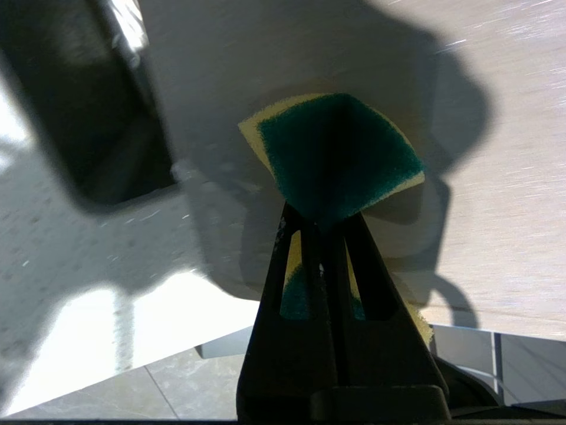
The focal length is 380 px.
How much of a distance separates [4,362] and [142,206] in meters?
0.126

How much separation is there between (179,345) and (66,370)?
6.8 cm

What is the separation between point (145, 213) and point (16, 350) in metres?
0.113

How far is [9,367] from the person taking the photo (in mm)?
221

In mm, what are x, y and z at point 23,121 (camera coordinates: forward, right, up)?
(178, -121, 42)

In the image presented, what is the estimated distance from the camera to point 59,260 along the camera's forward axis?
20.5 centimetres

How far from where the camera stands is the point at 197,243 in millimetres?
215

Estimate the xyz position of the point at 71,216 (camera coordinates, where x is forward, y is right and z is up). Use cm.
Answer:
(19.9, -11.0, -0.2)

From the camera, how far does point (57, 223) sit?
0.652 feet

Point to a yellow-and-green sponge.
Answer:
(335,154)

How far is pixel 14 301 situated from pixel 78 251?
4.7 centimetres

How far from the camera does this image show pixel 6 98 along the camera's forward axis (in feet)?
0.568

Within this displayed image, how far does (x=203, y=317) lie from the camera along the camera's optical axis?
0.768ft

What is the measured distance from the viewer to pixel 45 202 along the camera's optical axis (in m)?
0.194

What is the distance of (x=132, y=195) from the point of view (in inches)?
8.26
